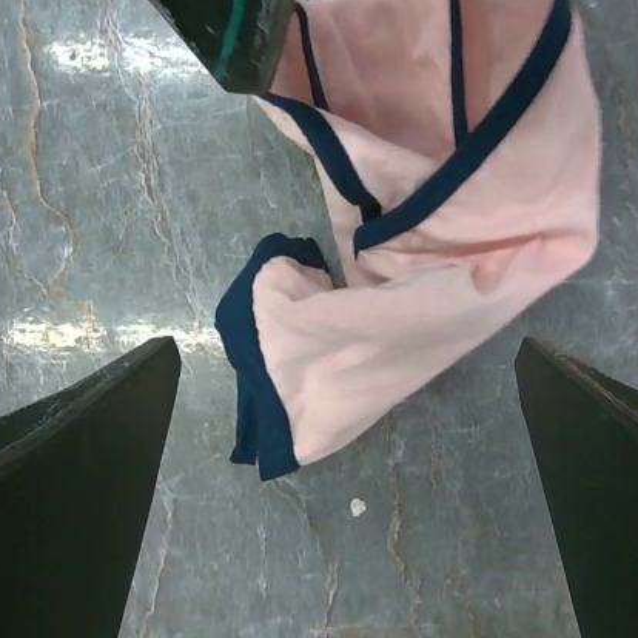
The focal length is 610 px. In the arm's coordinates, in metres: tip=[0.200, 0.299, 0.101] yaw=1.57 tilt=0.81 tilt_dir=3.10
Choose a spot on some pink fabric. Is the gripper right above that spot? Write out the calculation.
Pink fabric: at (430, 292)
Spot straight below the gripper: (343, 335)
Error right in the picture ≈ 0.024 m
Error up in the picture ≈ 0.014 m
Picture right, in the arm's axes = (cos(yaw), sin(yaw)) = (cos(1.57), sin(1.57)) = (0.001, 1.000)
Picture up, in the arm's axes = (-sin(yaw), cos(yaw)) = (-1.000, 0.001)
Move = error right × picture right + error up × picture up = 0.024 × (0.001, 1.000) + 0.014 × (-1.000, 0.001) = (-0.014, 0.024) m
Target = tip + move = (0.200, 0.299) + (-0.014, 0.024) = (0.186, 0.323) m
Length of the move = √((-0.014)² + 0.024²) = 0.028 m
Lined up (within 0.02 m)? 0.028 ≥ 0.02, so no
